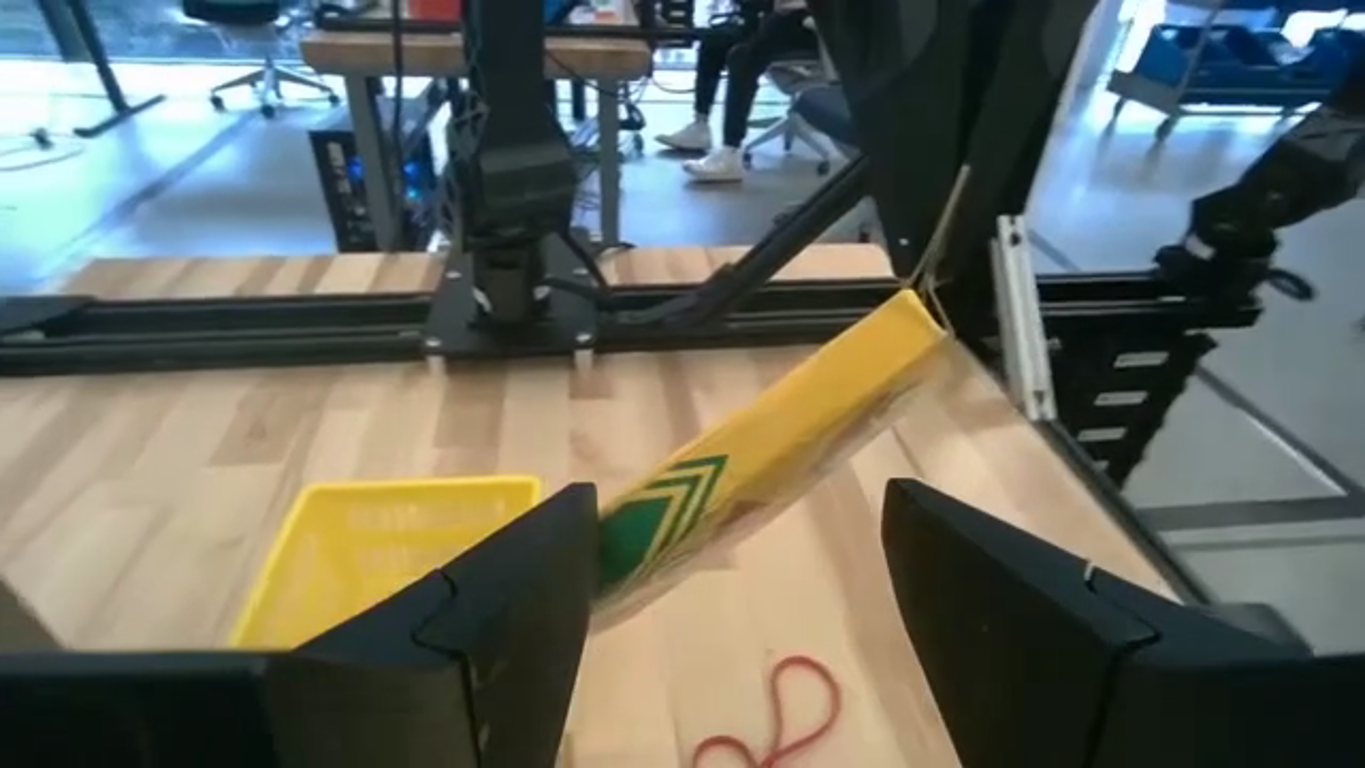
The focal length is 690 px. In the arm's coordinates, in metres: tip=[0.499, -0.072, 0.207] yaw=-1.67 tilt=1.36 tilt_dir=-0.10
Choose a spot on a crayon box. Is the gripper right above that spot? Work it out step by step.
Crayon box: pixel (768, 457)
Where the gripper would land: (750, 511)
Error right in the picture ≈ 0.003 m
Error up in the picture ≈ 0.002 m
Picture right, in the arm's axes = (cos(yaw), sin(yaw)) = (cos(-1.67), sin(-1.67)) = (-0.099, -0.995)
Picture up, in the arm's axes = (-sin(yaw), cos(yaw)) = (0.995, -0.099)
Move = error right × picture right + error up × picture up = 0.003 × (-0.099, -0.995) + 0.002 × (0.995, -0.099) = (0.002, -0.003) m
Goal = tip + move = (0.499, -0.072) + (0.002, -0.003) = (0.501, -0.075) m
Length of the move = √(0.002² + (-0.003)²) = 0.004 m
Lined up (within 0.02 m)? 0.004 < 0.02, so yes
